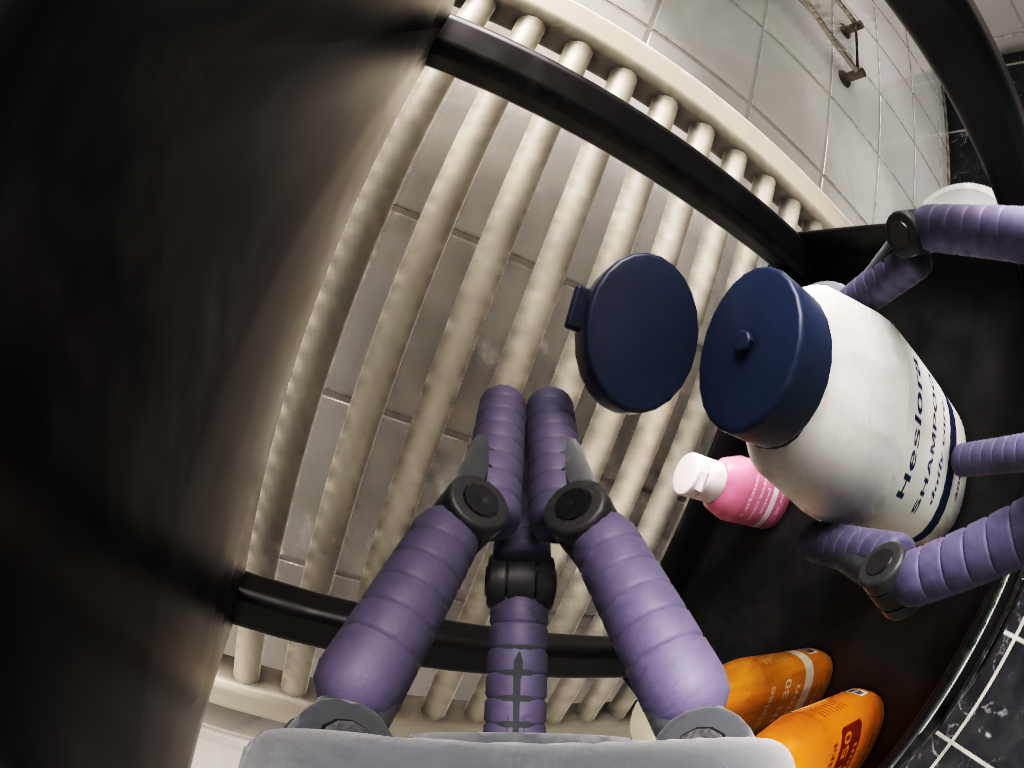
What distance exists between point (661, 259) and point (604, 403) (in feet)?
0.140

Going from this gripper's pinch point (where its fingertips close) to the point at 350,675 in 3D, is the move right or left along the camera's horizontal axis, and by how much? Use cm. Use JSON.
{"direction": "left", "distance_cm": 2.6}

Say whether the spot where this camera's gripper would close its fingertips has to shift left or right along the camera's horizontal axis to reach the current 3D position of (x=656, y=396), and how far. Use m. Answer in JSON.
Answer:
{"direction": "right", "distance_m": 0.033}

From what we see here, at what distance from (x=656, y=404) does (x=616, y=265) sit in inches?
1.47

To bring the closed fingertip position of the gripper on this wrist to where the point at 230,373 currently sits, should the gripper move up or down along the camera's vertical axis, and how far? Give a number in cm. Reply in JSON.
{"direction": "up", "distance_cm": 1.7}

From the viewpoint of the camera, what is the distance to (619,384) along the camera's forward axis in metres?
0.110

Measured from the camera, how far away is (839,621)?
0.615 feet

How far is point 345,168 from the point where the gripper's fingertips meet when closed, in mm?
108

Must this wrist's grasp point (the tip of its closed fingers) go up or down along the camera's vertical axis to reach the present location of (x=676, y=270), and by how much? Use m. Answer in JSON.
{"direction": "up", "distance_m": 0.046}

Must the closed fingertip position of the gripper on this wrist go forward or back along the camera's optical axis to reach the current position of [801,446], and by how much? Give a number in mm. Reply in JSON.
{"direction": "back", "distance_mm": 34}

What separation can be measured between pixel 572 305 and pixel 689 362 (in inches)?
1.38

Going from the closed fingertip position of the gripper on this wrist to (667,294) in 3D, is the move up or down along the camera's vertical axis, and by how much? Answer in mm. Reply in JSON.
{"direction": "up", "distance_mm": 38}

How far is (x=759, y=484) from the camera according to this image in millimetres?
239

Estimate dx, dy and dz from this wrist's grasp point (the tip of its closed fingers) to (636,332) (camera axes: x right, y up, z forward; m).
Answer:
(0.028, 0.028, -0.016)

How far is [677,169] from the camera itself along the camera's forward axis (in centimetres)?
22.5

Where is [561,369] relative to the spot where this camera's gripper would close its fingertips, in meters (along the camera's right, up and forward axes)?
(0.028, 0.024, 0.159)

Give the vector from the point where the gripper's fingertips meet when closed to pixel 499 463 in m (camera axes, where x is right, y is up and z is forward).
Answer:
(-0.007, -0.004, -0.027)

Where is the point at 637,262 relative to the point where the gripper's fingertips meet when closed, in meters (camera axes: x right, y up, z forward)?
(0.030, 0.047, -0.014)

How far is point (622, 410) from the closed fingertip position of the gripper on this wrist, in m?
0.031

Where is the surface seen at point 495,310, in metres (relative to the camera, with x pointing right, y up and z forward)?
(-0.013, 0.058, 0.358)
